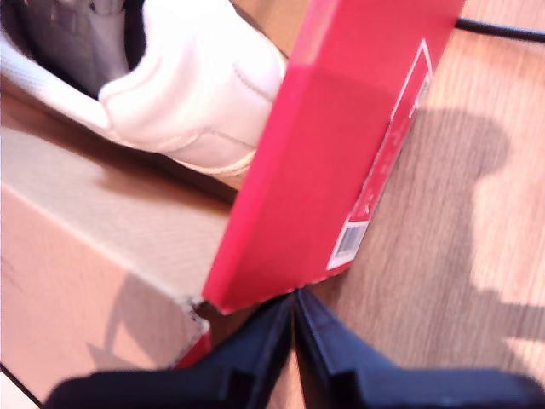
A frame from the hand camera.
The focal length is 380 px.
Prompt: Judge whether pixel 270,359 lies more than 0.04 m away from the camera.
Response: Yes

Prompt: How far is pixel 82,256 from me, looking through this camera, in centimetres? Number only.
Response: 10.5

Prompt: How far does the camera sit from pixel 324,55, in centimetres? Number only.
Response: 7.9

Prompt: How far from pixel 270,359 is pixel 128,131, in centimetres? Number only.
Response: 8.6

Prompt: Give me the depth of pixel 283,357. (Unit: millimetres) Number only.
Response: 107

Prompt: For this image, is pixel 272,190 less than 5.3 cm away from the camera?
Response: No

